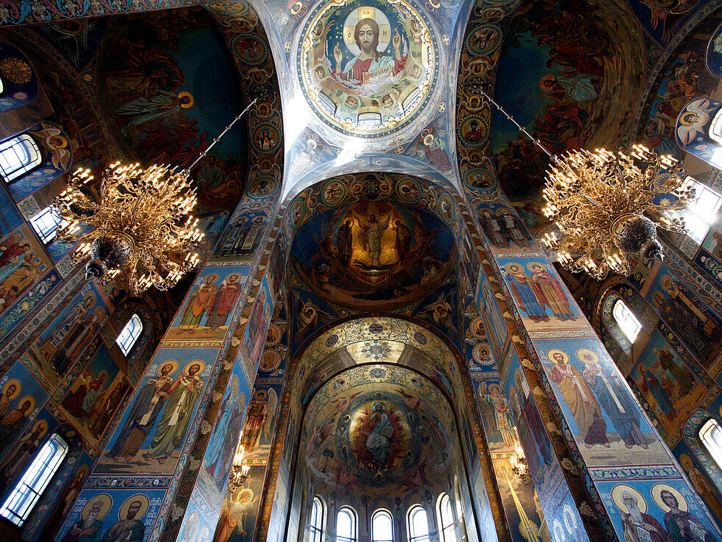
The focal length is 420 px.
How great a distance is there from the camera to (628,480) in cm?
529

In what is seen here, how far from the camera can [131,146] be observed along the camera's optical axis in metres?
11.4

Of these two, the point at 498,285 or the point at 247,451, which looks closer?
the point at 498,285

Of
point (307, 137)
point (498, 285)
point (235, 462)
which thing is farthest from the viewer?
point (307, 137)

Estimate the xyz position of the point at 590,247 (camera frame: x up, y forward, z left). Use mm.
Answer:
(404, 7055, -3942)

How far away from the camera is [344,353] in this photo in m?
14.8

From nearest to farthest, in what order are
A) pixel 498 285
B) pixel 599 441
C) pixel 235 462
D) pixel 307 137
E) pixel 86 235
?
pixel 599 441 → pixel 86 235 → pixel 498 285 → pixel 235 462 → pixel 307 137

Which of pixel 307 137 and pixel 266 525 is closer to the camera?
pixel 266 525

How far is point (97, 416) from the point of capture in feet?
31.9

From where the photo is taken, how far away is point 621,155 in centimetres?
709

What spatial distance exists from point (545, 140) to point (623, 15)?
3483 millimetres

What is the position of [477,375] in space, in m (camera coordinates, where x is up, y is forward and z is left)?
(-3.15, 12.44, -3.49)

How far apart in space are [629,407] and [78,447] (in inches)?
417

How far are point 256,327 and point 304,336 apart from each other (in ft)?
16.7

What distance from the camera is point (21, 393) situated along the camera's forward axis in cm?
780

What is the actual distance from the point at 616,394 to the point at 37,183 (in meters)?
11.7

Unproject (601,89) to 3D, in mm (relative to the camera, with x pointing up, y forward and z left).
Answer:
(4709, 10707, -6255)

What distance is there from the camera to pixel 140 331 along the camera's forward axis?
1159 centimetres

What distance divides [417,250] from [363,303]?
102 inches

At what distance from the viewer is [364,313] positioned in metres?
14.1

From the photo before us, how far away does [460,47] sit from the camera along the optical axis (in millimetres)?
10799

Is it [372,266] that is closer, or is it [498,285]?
[498,285]

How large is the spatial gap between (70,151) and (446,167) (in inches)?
380
